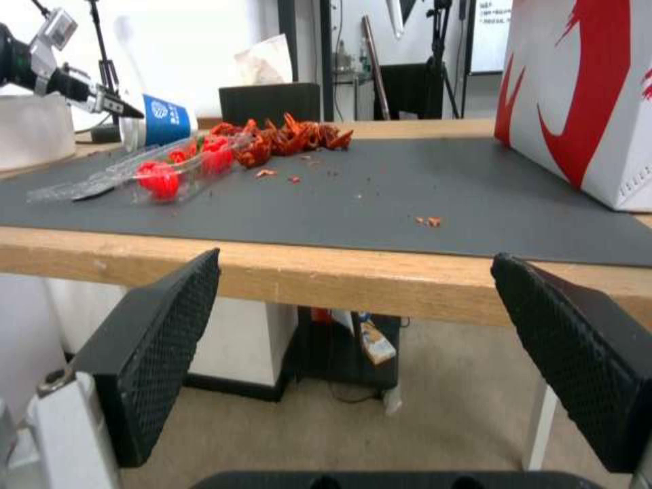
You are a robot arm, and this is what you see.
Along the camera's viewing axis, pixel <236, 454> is 105 cm out.
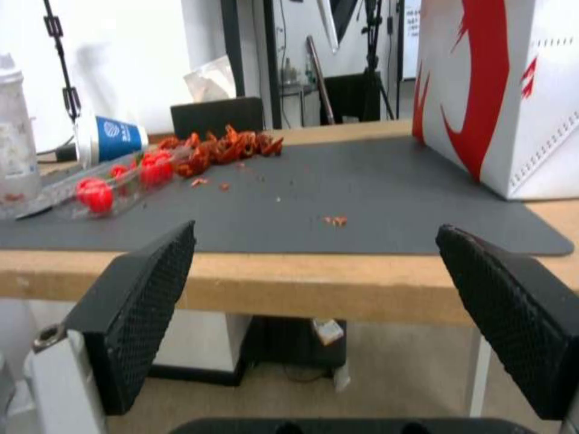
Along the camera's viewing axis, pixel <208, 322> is 111 cm out.
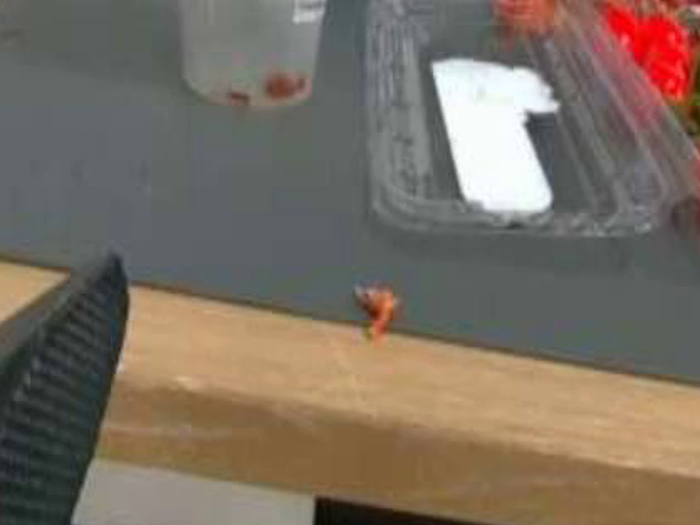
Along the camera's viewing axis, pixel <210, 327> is 23 cm out.
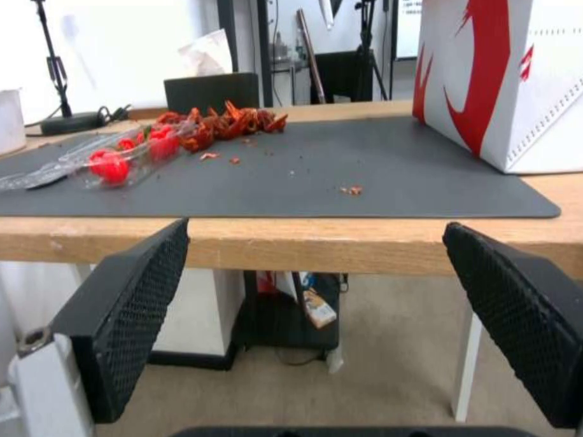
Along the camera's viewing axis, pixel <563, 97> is 27 cm out.
